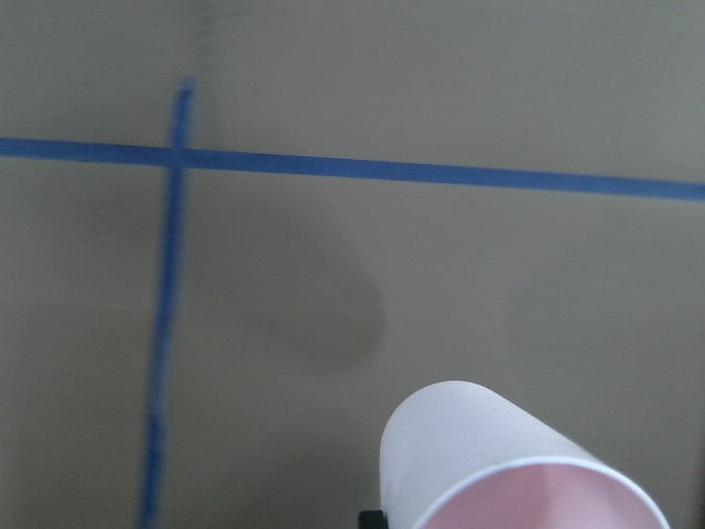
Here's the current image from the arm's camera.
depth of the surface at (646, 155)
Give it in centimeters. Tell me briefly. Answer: Approximately 29.1 cm.
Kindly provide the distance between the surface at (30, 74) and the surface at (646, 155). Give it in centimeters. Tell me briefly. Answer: Approximately 33.8 cm.
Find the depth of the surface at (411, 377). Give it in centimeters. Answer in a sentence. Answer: That's 29.0 cm.
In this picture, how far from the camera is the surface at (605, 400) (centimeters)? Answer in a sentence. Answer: The surface at (605, 400) sits about 29.9 cm away.
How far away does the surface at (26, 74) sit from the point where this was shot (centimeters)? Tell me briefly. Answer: Looks like 26.5 cm.
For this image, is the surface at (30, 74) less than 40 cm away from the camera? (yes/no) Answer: yes
